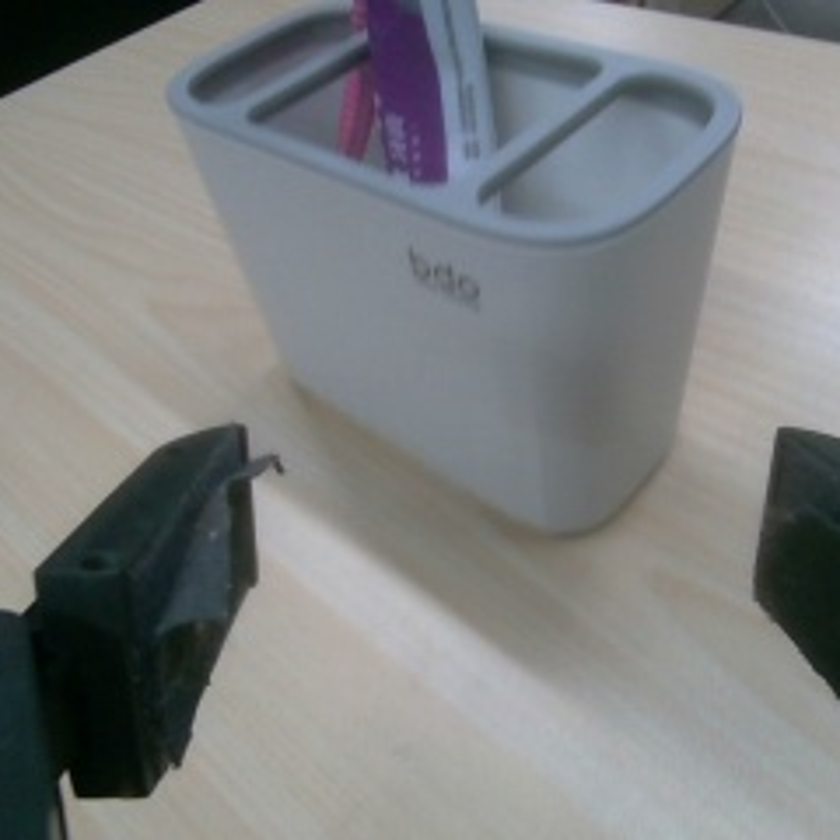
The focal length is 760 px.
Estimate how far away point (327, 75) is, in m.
0.214
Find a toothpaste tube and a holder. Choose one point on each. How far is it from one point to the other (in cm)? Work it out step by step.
Toothpaste tube: pixel (428, 78), depth: about 20.8 cm
Holder: pixel (481, 302), depth: about 17.0 cm
Gap in the image plane: about 6.8 cm
Depth gap = 20.8 - 17.0 = 3.8 cm
Distance = sqrt(gap in the image plane^2 + depth gap^2) = sqrt(6.8^2 + 3.8^2) = 7.8 cm
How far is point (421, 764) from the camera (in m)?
0.196
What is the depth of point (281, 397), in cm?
28.9
